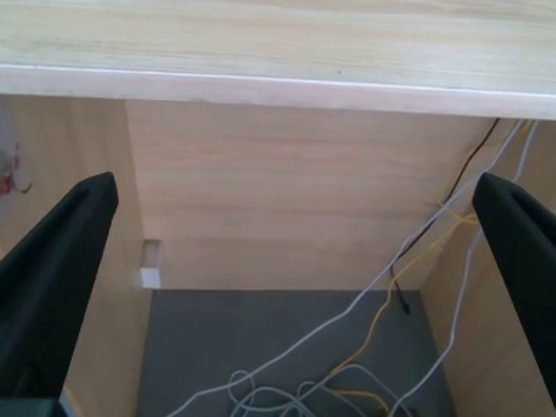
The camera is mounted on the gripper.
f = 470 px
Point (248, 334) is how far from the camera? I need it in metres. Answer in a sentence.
The estimated depth of point (248, 334) from the camera is 1.207 metres.

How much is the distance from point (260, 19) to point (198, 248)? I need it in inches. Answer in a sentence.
The vector from point (260, 19) to point (198, 248) has a length of 35.3 inches.

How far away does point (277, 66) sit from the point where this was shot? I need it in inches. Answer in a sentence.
Point (277, 66) has a depth from the camera of 10.0 inches.

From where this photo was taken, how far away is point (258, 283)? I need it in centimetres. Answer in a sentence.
The depth of point (258, 283) is 127.9 centimetres.

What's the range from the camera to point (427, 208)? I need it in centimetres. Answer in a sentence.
In this image, the depth of point (427, 208) is roughly 111.1 centimetres.

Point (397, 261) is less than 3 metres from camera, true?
Yes

